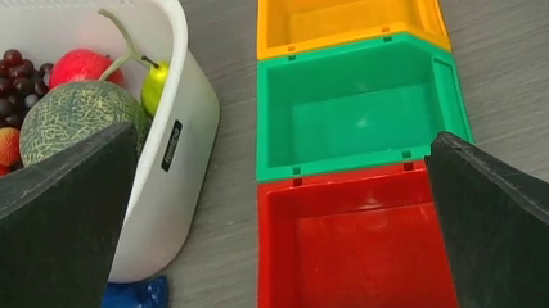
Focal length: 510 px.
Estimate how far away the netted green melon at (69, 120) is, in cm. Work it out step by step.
Real size ≈ 11.1 cm
Endpoints: (21, 126), (145, 113)
Size in pixels = sqrt((145 - 21)^2 + (126 - 113)^2) = 125 px
Distance from the camera = focal length * real size / size in pixels = 510 * 11.1 / 125 = 45.3 cm
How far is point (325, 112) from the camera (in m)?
0.512
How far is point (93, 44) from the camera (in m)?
0.564
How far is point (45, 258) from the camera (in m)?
0.096
